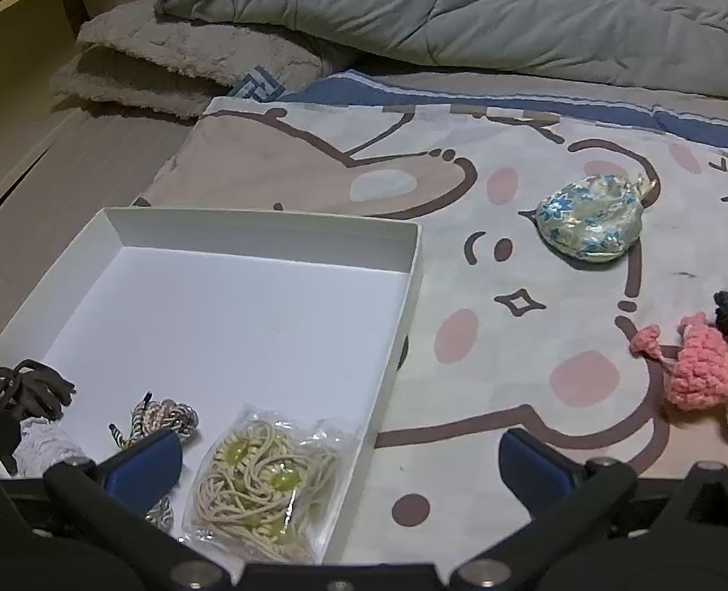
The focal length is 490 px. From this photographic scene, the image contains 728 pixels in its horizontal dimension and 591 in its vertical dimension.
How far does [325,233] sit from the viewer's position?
0.374 metres

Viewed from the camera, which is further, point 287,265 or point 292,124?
point 292,124

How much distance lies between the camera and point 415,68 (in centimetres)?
66.6

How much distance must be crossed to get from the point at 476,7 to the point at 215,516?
0.663 m

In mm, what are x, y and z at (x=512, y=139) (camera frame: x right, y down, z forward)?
(147, -154, 452)

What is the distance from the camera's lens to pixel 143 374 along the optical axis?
0.342m

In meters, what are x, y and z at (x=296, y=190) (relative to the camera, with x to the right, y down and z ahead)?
(-0.066, -0.104, 0.478)

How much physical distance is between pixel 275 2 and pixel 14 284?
497 millimetres

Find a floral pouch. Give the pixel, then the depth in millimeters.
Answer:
(592, 223), 340 millimeters

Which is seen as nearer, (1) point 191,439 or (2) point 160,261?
(1) point 191,439

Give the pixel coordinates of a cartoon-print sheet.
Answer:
(499, 316)

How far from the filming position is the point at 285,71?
2.077ft

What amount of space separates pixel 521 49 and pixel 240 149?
0.392 meters

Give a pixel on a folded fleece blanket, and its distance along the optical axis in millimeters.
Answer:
[176, 57], 606 millimeters

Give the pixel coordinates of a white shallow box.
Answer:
(400, 307)

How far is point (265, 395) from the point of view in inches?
12.52

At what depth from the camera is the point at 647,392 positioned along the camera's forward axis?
0.879 feet

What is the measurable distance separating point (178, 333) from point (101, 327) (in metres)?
0.082

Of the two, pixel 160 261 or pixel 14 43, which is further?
pixel 14 43

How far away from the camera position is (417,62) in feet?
2.108

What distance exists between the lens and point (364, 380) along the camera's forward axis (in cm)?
31.6
